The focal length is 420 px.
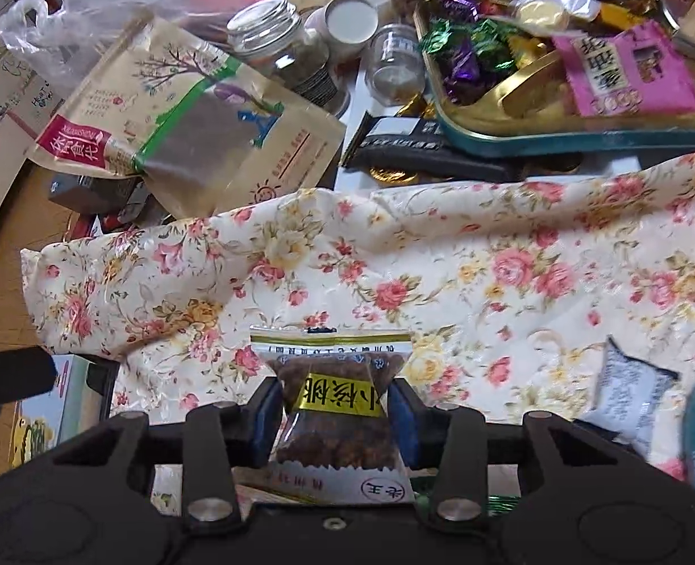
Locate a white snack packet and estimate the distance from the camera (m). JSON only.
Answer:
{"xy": [628, 395], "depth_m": 0.175}

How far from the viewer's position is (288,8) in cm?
30.7

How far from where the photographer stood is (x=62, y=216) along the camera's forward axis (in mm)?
1166

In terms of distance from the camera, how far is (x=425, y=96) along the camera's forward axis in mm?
330

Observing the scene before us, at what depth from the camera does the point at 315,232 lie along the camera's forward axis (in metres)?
0.284

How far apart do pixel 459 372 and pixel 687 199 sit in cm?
20.2

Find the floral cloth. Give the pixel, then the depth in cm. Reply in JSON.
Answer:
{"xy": [441, 276], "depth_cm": 27.0}

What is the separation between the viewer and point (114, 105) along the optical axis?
0.277 meters

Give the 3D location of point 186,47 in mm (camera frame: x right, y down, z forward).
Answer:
(-142, -211, 318)

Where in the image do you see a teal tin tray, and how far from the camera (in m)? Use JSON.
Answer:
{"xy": [606, 134], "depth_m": 0.223}

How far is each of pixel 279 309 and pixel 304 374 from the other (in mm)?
173

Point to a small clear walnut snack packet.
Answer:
(336, 407)

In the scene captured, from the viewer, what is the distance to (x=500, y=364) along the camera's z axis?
0.230 meters

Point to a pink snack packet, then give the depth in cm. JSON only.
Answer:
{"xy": [623, 74], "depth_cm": 21.5}

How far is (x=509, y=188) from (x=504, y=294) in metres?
0.064

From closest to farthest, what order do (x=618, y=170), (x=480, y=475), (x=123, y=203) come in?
(x=480, y=475) < (x=618, y=170) < (x=123, y=203)

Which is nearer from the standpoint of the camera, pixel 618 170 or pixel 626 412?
pixel 626 412

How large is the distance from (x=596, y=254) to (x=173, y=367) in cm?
31.5

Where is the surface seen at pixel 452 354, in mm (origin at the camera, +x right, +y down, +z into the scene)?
(62, 43, 243)

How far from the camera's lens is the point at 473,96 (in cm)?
24.7

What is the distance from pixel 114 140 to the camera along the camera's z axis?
0.269 m
